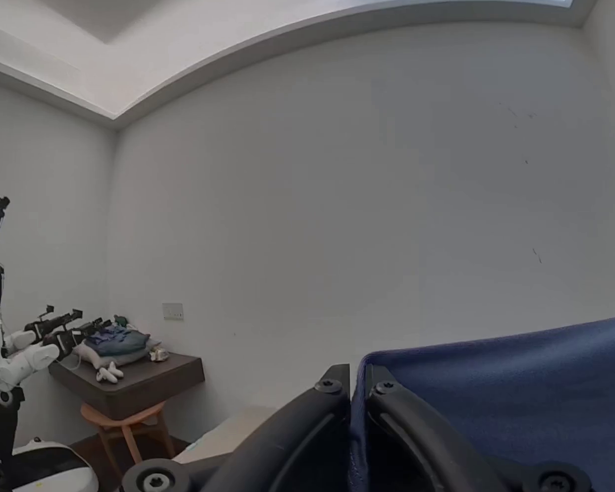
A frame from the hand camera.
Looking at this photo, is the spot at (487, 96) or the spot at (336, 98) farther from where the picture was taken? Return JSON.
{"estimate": "spot at (336, 98)"}
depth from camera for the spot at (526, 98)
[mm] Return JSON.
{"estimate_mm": 859}
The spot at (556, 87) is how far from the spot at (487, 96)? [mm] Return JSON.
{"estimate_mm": 379}
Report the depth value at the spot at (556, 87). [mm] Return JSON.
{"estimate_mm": 793}
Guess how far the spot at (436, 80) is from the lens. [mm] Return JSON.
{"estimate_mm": 1020}
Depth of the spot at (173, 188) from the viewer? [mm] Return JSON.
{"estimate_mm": 1541}
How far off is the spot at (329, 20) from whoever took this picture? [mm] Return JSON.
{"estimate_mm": 1102}
